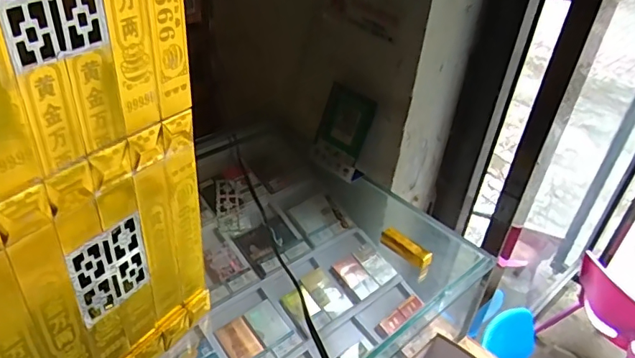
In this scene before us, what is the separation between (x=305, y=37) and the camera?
0.978 meters

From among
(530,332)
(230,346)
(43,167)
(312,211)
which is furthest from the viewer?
(530,332)

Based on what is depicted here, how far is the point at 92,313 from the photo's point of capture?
0.509 meters

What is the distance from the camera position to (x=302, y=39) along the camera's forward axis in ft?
3.239

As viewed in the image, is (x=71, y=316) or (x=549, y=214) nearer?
(x=71, y=316)

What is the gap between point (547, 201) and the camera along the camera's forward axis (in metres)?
2.223

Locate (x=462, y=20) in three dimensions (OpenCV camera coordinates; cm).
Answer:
(25.8, -28.2, 88.5)

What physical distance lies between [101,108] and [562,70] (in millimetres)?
654

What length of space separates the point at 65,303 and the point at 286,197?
561 millimetres

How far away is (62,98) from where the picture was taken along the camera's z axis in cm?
39.1

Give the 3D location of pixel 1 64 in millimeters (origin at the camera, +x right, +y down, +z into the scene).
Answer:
(-216, -79, 341)

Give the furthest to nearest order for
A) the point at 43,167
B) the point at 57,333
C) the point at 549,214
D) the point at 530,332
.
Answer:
the point at 549,214 > the point at 530,332 > the point at 57,333 > the point at 43,167

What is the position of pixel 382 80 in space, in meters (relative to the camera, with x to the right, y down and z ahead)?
(0.116, -0.175, 0.885)

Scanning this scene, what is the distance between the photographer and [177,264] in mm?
602

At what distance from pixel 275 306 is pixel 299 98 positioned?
1.425 feet

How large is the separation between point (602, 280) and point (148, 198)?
1.388m

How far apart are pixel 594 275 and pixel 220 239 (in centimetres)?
115.3

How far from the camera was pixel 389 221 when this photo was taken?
39.39 inches

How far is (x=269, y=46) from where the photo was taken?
1059mm

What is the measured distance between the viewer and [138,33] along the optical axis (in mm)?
432

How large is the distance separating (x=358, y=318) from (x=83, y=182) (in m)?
0.596

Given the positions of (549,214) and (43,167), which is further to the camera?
(549,214)
